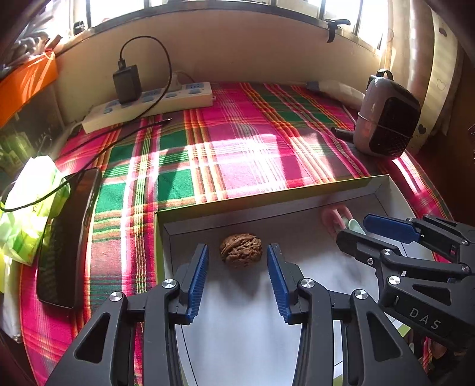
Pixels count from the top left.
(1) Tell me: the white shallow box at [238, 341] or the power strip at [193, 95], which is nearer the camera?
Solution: white shallow box
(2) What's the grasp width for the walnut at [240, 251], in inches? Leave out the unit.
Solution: 1.1
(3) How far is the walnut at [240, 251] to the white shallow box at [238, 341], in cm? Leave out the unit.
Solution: 6.5
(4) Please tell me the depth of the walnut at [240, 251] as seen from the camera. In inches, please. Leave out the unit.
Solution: 4.5
